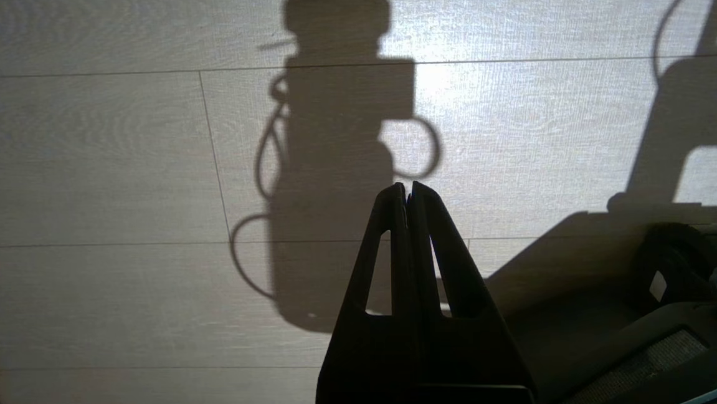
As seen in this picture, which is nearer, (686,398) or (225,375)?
(686,398)

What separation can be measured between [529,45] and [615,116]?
0.389 ft

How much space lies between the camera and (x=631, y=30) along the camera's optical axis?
38.3 centimetres

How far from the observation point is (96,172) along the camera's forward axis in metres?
0.47

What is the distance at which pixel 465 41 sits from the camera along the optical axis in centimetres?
39.6

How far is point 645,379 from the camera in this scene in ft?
0.88

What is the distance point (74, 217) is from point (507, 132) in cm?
50.9

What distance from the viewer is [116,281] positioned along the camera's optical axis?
0.52 m

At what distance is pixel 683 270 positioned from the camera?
0.38 m

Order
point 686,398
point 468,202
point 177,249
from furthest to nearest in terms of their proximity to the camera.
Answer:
point 177,249
point 468,202
point 686,398

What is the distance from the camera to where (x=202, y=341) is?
21.76 inches

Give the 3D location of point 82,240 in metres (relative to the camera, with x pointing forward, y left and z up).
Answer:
(0.504, 0.337, -0.047)

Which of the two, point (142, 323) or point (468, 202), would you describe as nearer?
point (468, 202)

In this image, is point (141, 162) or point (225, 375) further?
point (225, 375)

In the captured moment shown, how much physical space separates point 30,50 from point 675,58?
642 mm

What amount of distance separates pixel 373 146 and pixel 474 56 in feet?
0.44

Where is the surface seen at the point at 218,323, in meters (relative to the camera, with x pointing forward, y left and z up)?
(0.538, 0.184, -0.160)

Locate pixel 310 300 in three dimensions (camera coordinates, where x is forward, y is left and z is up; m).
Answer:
(0.514, 0.060, -0.125)

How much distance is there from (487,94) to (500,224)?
14.7cm

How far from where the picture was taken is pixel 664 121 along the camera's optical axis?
16.17 inches

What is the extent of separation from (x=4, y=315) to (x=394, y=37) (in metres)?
0.62

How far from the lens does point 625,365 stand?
0.29 metres

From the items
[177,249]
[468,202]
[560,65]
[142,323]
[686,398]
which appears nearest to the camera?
[686,398]
